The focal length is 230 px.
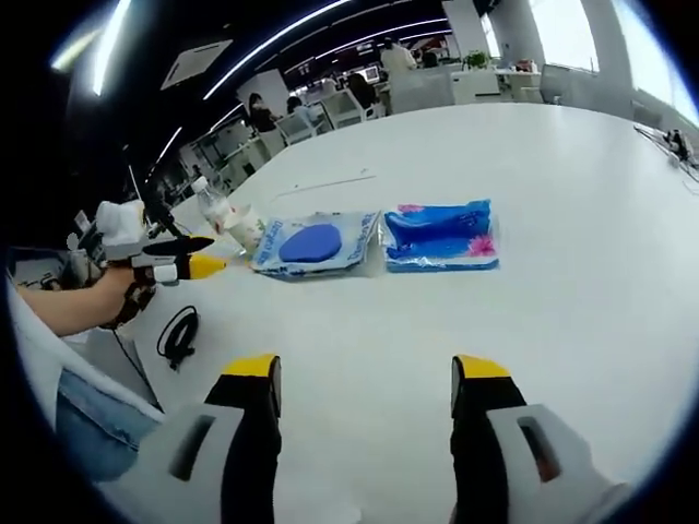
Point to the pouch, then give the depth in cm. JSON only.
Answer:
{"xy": [315, 242], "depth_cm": 33.2}

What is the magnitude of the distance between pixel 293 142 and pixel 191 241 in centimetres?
300.4

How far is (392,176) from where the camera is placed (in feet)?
1.396

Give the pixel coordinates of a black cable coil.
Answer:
[178, 334]

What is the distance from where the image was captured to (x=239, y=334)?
0.271 metres

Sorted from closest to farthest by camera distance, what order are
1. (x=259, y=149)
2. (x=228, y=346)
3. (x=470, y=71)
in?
(x=228, y=346)
(x=470, y=71)
(x=259, y=149)

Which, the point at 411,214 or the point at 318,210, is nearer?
the point at 411,214

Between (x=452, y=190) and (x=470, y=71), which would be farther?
(x=470, y=71)

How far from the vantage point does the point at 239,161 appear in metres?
4.318

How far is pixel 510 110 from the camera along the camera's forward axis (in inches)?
21.30

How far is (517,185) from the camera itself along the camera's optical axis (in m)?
0.283

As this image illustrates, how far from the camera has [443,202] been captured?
31.4cm

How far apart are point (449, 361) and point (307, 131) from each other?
3090mm

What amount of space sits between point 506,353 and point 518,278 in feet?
0.260

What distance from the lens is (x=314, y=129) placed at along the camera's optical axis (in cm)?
264.6

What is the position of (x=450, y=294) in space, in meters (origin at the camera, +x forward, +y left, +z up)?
(0.211, -0.088, -0.038)

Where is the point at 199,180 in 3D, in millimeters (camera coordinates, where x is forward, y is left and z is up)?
(331, 295, 136)

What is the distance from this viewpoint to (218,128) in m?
4.135

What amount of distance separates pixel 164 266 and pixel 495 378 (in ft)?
1.077

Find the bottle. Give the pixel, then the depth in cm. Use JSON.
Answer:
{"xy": [214, 204], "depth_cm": 35.4}
